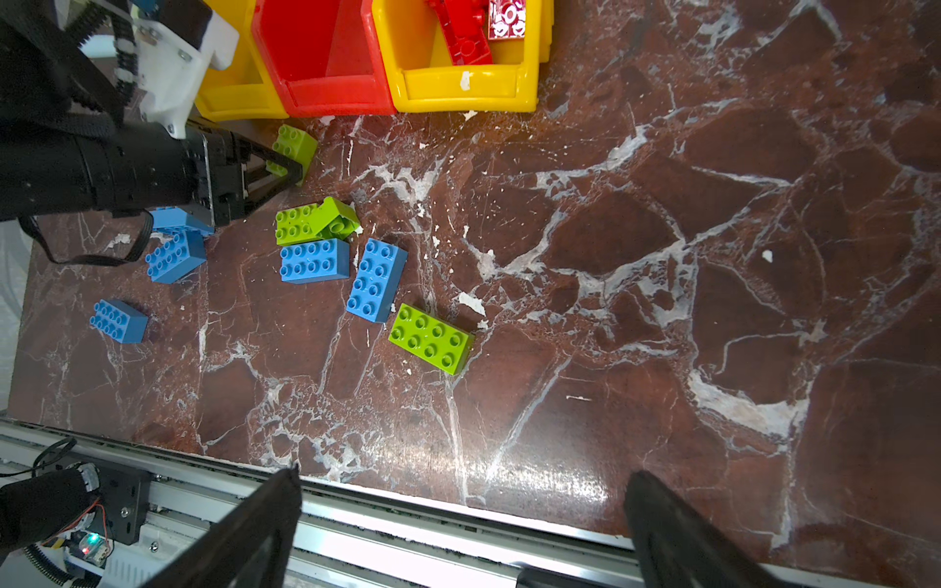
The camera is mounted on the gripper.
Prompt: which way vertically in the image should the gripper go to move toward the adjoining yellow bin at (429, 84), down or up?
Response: up

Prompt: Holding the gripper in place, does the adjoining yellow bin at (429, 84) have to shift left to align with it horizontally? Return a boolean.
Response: False

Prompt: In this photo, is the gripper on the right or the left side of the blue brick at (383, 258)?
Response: right

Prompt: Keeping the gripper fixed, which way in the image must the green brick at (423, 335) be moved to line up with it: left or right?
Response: right

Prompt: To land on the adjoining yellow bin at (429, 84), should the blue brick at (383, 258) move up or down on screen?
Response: up

